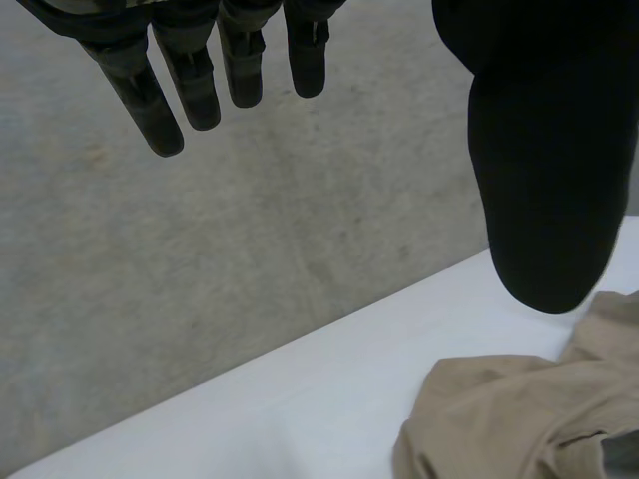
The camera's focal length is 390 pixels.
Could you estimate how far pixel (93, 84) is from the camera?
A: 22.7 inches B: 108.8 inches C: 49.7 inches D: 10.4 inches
A
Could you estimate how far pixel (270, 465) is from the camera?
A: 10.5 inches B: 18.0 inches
B
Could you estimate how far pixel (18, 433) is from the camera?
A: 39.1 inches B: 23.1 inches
B
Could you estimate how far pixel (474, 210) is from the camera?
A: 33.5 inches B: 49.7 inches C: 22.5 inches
A
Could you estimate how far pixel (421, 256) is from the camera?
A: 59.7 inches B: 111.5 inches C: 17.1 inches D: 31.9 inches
D
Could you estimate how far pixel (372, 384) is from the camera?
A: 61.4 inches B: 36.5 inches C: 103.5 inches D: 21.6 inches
D
